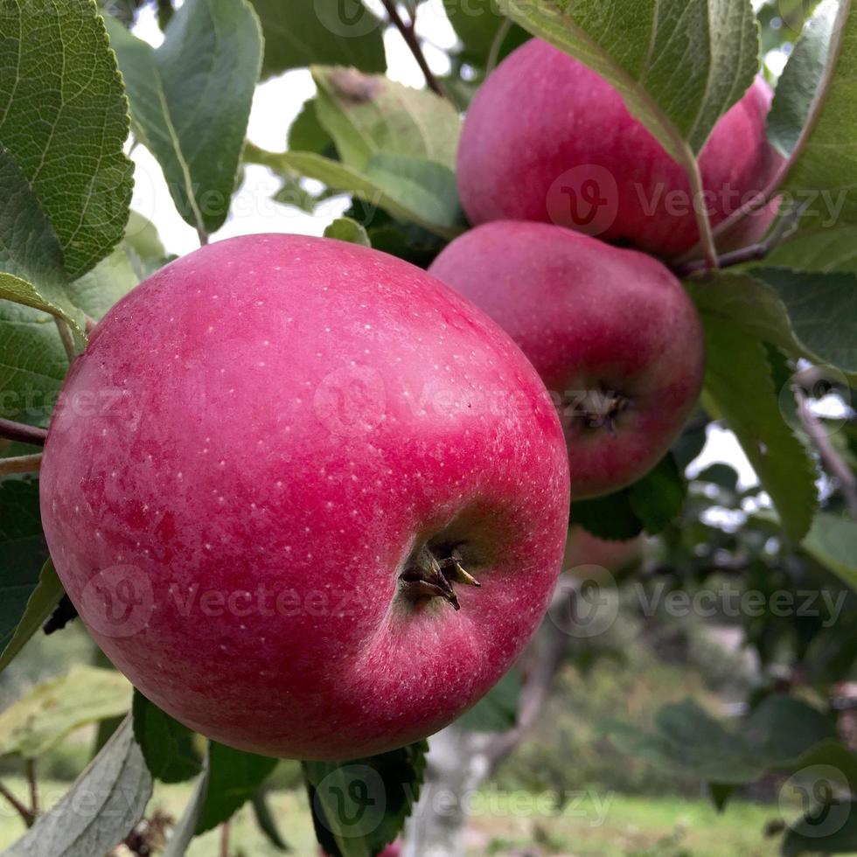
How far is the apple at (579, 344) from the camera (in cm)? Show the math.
Edge pixels: (483, 223), (644, 476)
Real size ≈ 6.4 cm
Size in pixels = √((644 - 483)² + (476 - 223)²) = 300 px
Focal length ≈ 900 px
Depth = focal length · real size / size in pixels = 900 · 6.4 / 300 = 19.2 cm
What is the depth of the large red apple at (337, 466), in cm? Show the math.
Edge pixels: (39, 495), (570, 495)
Real size ≈ 7.5 cm
Size in pixels = 570 - 39 = 531 px
Depth = focal length · real size / size in pixels = 900 · 7.5 / 531 = 12.7 cm
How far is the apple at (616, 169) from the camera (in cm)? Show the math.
Edge pixels: (463, 120), (775, 175)
Real size ≈ 7.3 cm
Size in pixels = √((775 - 463)² + (175 - 120)²) = 317 px
Depth = focal length · real size / size in pixels = 900 · 7.3 / 317 = 20.7 cm
